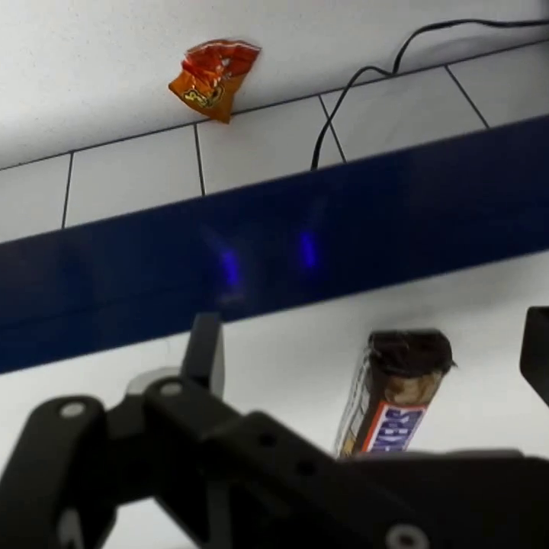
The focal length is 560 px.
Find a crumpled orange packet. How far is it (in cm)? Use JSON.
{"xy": [216, 79], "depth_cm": 80.0}
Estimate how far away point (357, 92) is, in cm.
86.9
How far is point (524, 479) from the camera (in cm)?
8.9
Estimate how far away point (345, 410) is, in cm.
26.0
